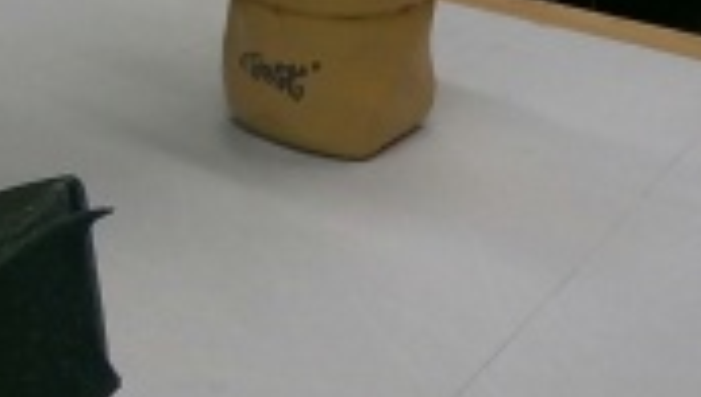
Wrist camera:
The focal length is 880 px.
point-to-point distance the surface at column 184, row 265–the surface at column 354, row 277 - 53 mm
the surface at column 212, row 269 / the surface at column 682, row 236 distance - 154 mm
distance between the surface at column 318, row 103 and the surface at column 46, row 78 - 151 mm
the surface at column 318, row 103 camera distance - 326 mm
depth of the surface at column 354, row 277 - 272 mm
